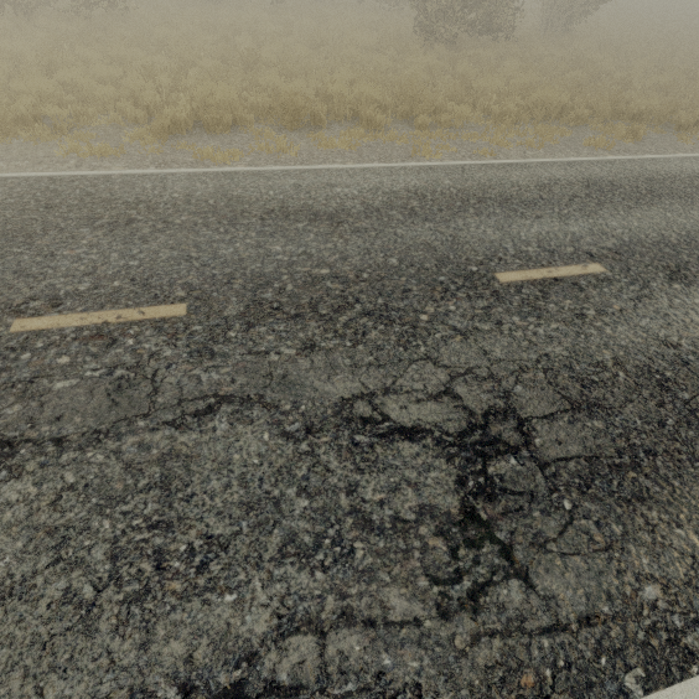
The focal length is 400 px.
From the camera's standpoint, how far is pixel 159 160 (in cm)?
683

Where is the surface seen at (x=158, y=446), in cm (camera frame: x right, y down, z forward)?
(-140, 71, 284)

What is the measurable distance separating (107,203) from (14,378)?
309 centimetres

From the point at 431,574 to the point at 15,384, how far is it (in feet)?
11.2

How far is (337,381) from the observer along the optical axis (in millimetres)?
3428

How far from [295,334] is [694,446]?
139 inches

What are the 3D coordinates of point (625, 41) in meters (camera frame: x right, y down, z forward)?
(13.82, -15.47, 20.56)

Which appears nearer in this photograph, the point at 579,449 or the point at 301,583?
the point at 301,583

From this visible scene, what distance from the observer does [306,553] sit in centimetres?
249

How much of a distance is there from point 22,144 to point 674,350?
10108mm

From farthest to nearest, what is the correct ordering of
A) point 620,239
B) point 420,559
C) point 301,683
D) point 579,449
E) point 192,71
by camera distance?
point 192,71
point 620,239
point 579,449
point 420,559
point 301,683

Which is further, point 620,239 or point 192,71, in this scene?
point 192,71

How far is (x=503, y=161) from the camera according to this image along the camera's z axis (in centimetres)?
775

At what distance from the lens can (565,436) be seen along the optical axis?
3301mm

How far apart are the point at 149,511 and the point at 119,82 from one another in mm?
10722

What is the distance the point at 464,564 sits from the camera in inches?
101

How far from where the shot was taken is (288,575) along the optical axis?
2396 millimetres

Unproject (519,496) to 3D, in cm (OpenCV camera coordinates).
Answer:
(123, 107, 291)

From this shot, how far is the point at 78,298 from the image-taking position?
150 inches

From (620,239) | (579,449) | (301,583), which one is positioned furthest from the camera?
(620,239)

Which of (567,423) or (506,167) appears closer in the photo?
(567,423)

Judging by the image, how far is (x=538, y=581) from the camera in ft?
8.35

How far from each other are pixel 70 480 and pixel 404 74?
12.3 metres
